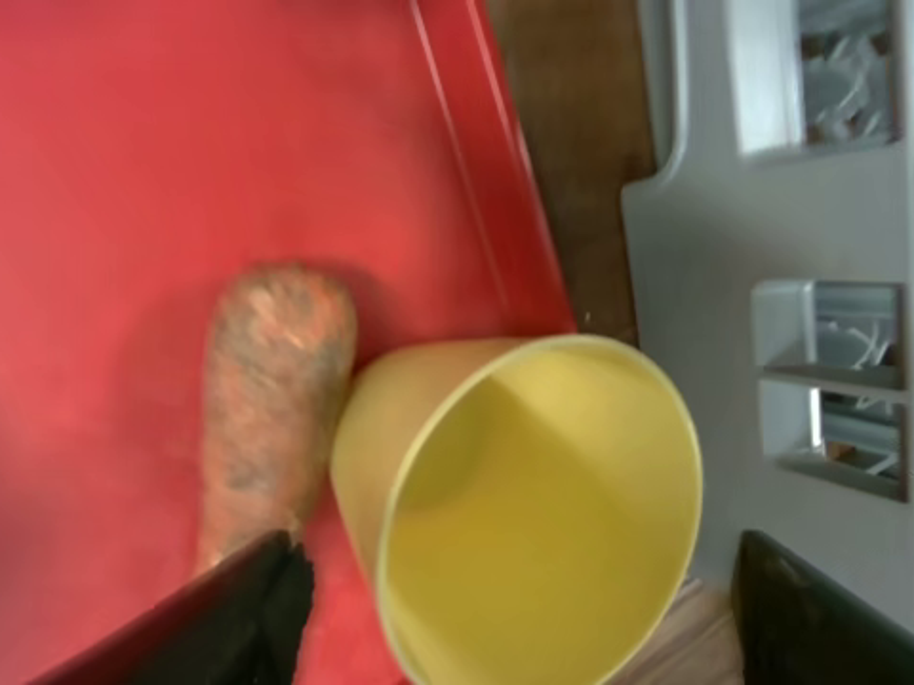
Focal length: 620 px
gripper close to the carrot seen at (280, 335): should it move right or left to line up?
Left.
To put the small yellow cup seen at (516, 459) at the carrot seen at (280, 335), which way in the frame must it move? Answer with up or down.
Up.
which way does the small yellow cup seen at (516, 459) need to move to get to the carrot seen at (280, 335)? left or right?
Left.
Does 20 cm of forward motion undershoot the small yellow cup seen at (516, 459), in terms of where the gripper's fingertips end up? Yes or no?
No.
